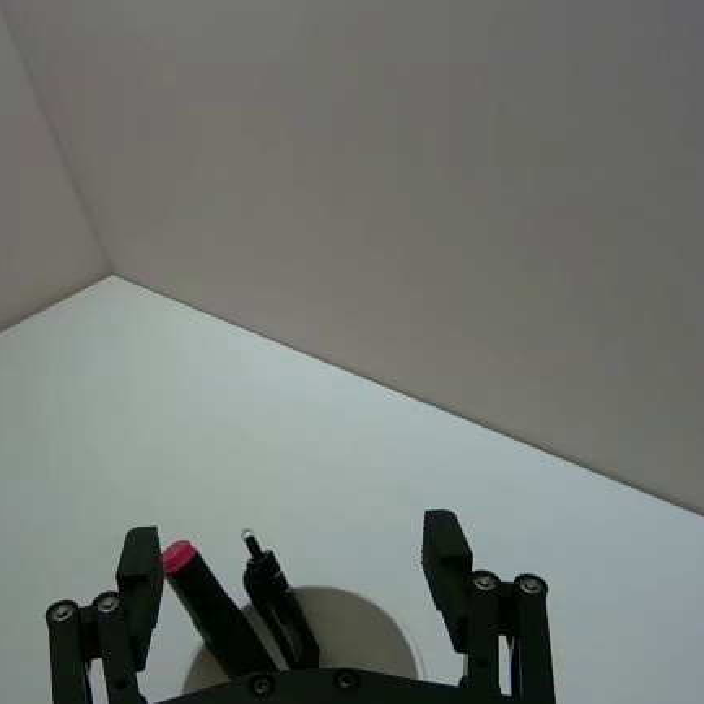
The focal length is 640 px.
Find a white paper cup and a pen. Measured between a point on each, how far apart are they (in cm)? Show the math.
White paper cup: at (361, 638), depth ≈ 24.9 cm
Pen: at (267, 586), depth ≈ 24.8 cm
Difference in the image plane ≈ 4.2 cm
Depth difference = 24.9 - 24.8 = 0.1 cm
Distance = √(difference in the image plane² + depth difference²) = √(4.2² + 0.1²) = 4.2 cm
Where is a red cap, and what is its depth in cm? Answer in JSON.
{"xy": [179, 551], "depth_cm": 24.0}
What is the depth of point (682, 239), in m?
0.298
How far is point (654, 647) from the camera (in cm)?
31.5
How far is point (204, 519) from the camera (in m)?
0.470
